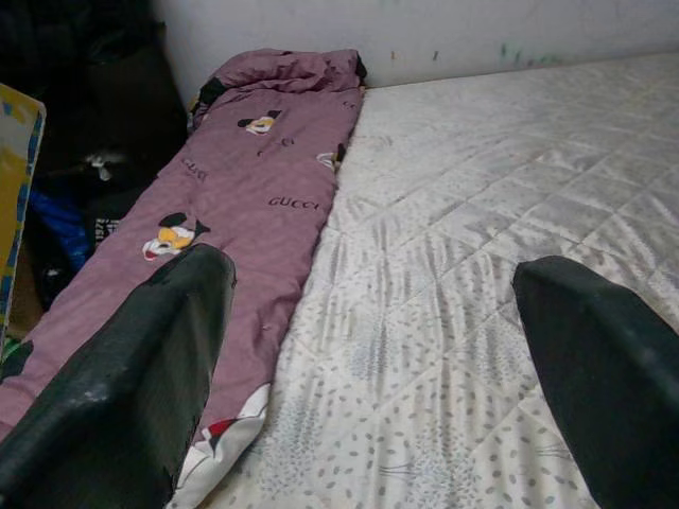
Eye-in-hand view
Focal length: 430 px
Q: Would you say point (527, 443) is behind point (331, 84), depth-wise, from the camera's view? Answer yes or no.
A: No
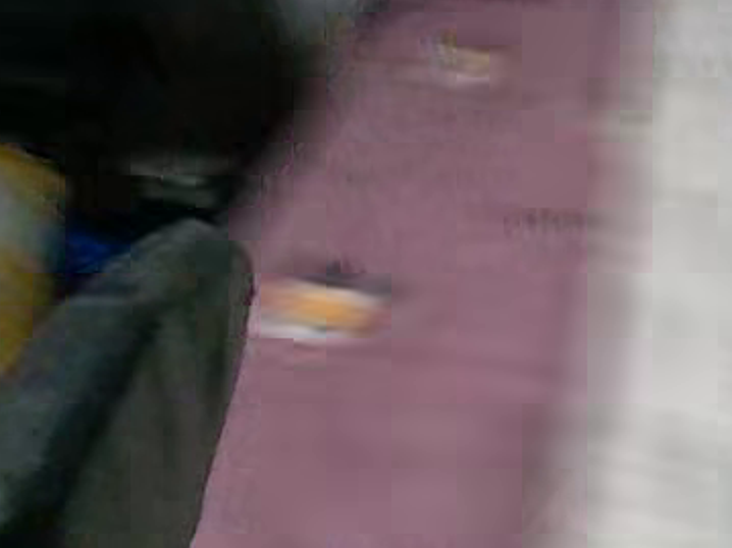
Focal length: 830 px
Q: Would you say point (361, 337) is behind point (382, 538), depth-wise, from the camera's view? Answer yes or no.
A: Yes
